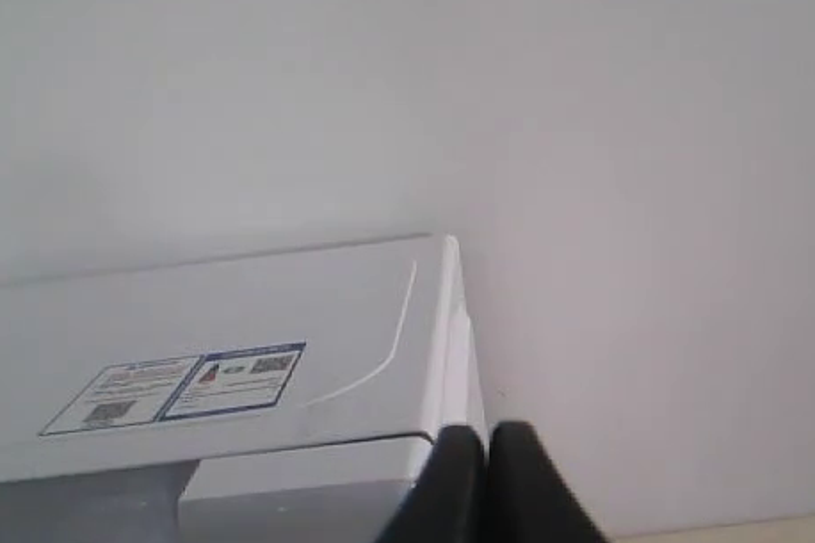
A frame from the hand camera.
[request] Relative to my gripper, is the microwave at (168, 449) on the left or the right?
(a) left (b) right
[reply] (a) left
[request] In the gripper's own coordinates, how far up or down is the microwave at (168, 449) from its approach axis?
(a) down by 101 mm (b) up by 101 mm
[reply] (a) down by 101 mm
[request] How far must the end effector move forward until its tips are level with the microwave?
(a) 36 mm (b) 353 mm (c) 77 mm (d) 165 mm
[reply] (d) 165 mm
